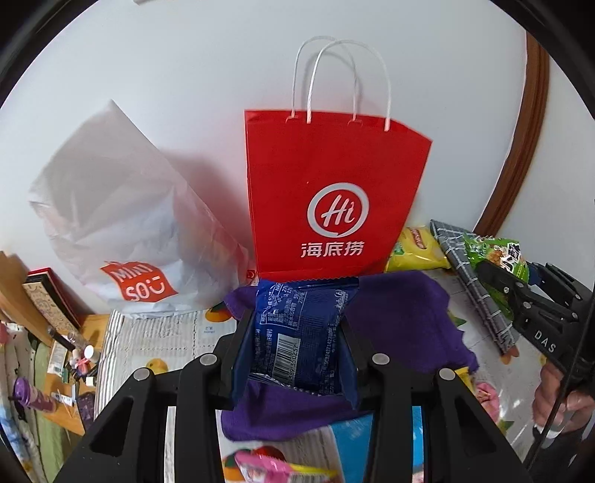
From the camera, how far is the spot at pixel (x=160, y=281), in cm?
The depth is 25.8 centimeters.

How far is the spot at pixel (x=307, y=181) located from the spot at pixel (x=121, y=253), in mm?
I'd say 228 millimeters.

